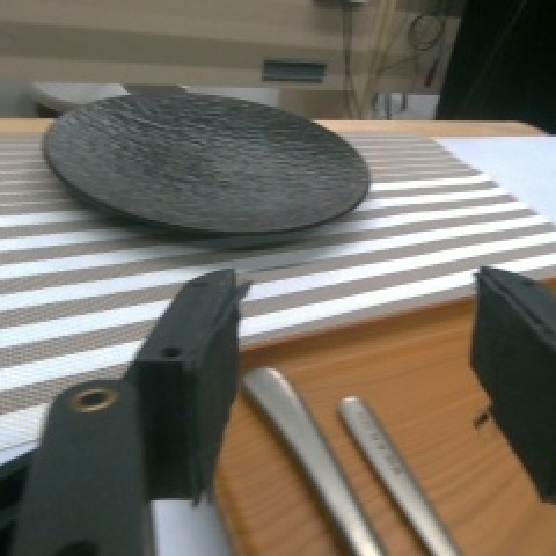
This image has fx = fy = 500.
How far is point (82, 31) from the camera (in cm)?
120.8
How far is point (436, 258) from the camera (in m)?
0.314
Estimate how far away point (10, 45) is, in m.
1.158
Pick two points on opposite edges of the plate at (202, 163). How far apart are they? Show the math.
Actual size ~ 19.9 cm
Edge pixels: (44, 152), (369, 175)
Size in the image = sqrt((369 - 44)**2 + (175 - 152)**2) = 326 px
